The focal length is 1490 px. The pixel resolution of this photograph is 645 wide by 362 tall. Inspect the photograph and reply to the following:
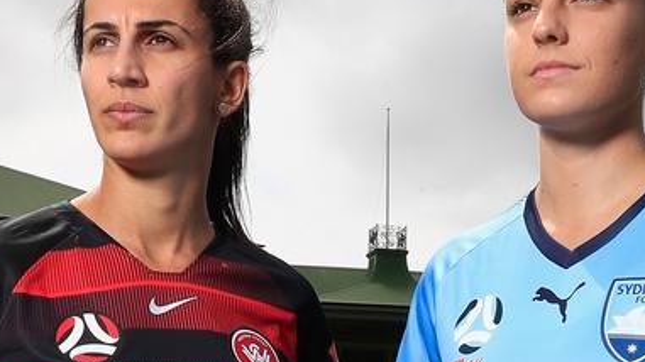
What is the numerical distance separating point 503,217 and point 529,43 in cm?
60

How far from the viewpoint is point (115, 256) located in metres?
3.79

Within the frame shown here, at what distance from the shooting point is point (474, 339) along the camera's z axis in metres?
3.62

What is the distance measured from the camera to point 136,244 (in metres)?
3.85

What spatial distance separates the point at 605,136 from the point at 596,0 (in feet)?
1.06

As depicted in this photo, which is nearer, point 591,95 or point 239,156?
point 591,95

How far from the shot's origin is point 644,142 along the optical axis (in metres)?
3.57

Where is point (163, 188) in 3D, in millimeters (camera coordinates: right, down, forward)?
(-408, 20, 3838)

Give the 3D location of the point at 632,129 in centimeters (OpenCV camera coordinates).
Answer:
(74, -12, 354)

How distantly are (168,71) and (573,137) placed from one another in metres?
1.02

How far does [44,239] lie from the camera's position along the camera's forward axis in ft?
12.4

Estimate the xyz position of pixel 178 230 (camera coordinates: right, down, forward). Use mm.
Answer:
(-375, 130, 3899)

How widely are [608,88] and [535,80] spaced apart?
0.55ft

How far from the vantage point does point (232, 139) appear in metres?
4.14

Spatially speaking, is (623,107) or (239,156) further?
(239,156)

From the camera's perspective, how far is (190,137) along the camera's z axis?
149 inches

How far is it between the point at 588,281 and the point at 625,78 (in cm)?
48

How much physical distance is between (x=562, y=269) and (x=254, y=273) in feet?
2.91

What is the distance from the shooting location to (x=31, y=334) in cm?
362

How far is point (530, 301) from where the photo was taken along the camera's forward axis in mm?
3533
